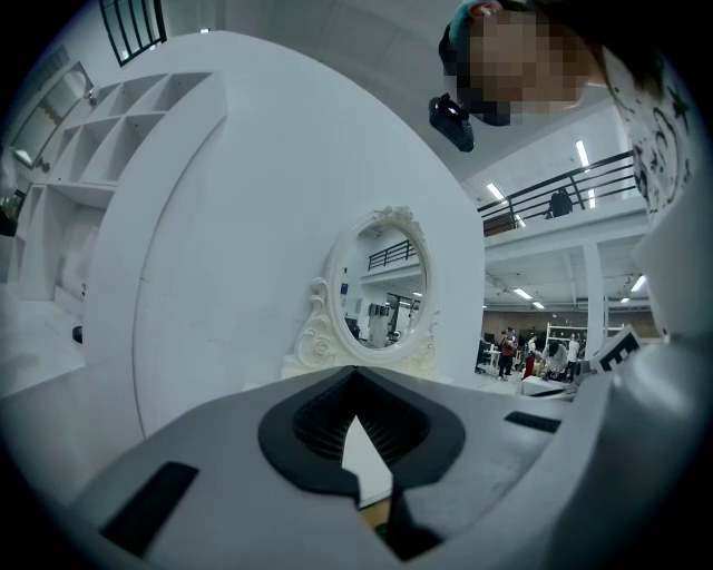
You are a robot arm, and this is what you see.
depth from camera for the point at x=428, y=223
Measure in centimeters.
Estimated at 88.1 centimeters.
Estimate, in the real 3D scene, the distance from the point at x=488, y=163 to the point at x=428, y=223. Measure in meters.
Just about 4.505 meters.
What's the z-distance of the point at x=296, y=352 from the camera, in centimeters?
54.0 centimeters or so.
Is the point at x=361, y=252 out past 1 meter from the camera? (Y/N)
N
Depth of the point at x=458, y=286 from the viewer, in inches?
That's 37.1 inches.
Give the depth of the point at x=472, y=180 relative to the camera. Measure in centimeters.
It's about 388.4 centimeters away.
